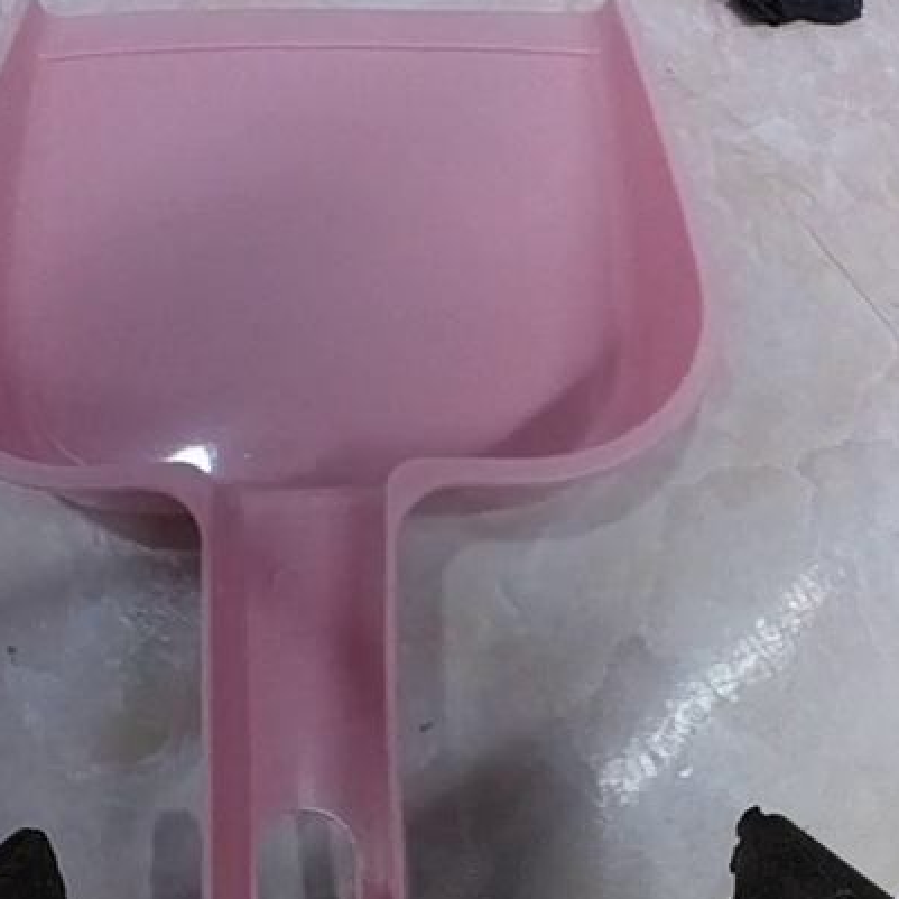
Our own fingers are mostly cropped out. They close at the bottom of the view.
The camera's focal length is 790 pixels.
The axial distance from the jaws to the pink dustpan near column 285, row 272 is 9.1 cm.
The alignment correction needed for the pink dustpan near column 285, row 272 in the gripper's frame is 2.1 cm to the left and 5.8 cm up.
